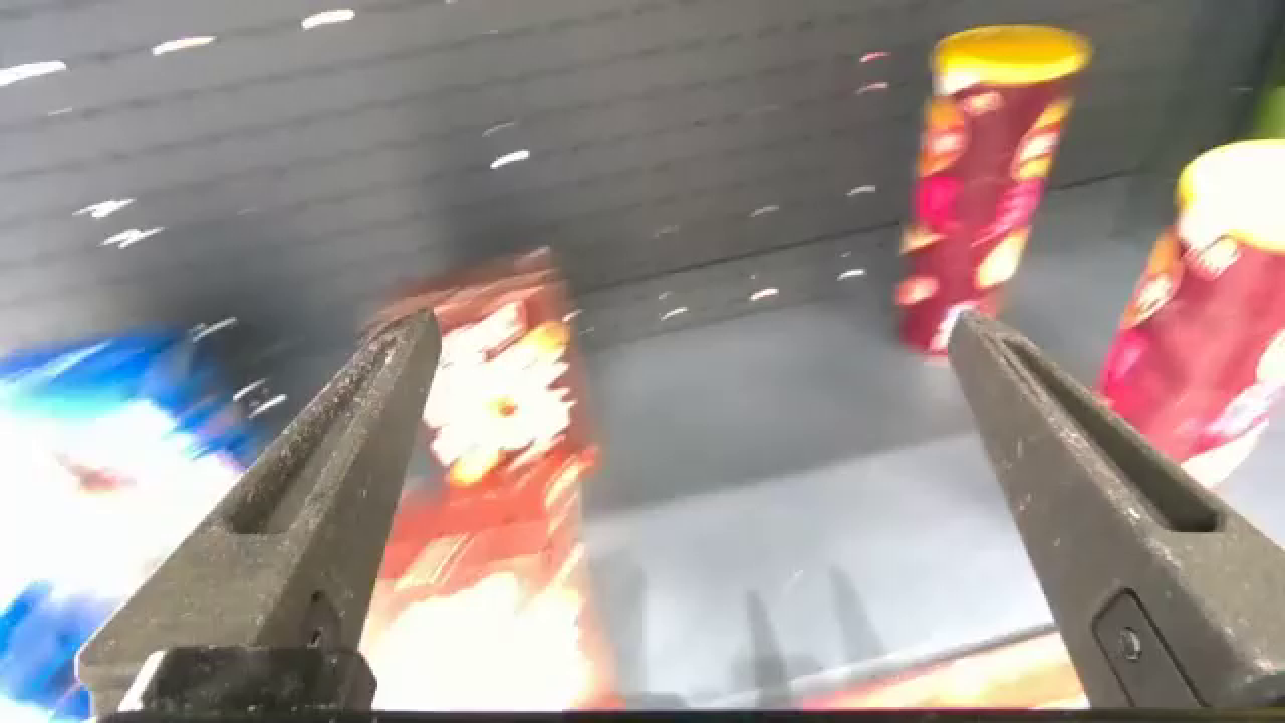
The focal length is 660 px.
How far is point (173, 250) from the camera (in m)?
0.39
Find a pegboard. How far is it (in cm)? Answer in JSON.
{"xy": [278, 153], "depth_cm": 36.7}
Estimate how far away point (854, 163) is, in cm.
45.1
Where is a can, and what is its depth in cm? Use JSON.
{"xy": [1006, 67], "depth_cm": 33.4}
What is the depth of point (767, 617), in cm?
34.0
